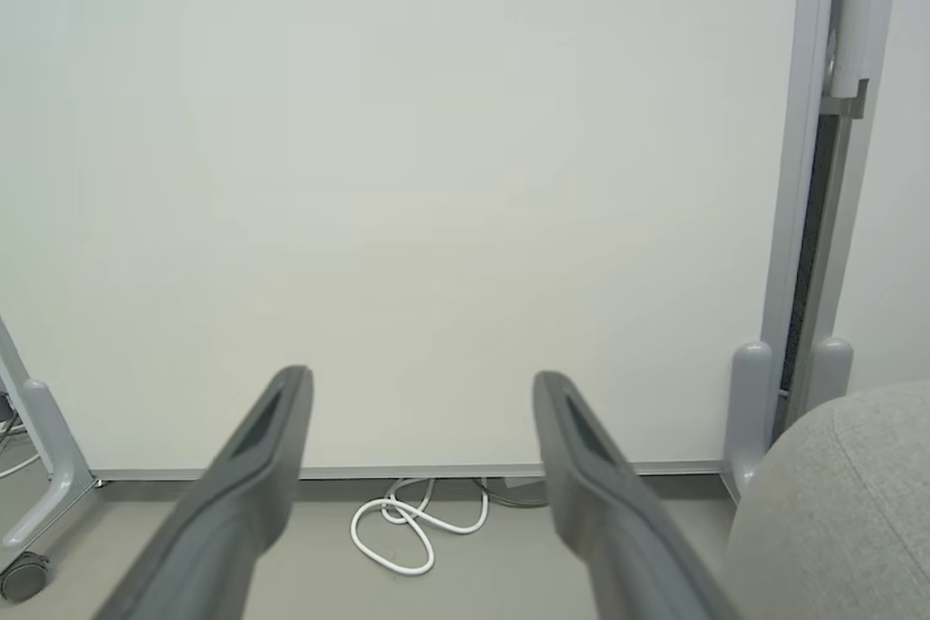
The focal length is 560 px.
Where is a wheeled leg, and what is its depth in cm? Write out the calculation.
Location: (15, 567)
Opposite edges: (23, 600), (63, 418)
Apparent size = √((63 − 23)² + (600 − 418)²) = 186 px
True size ≈ 25.7 cm
Depth = focal length × true size ÷ apparent size = 560 × 25.7 ÷ 186 = 77.4 cm
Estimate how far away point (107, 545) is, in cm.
82.8
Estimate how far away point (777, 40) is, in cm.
47.6
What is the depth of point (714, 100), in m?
0.506
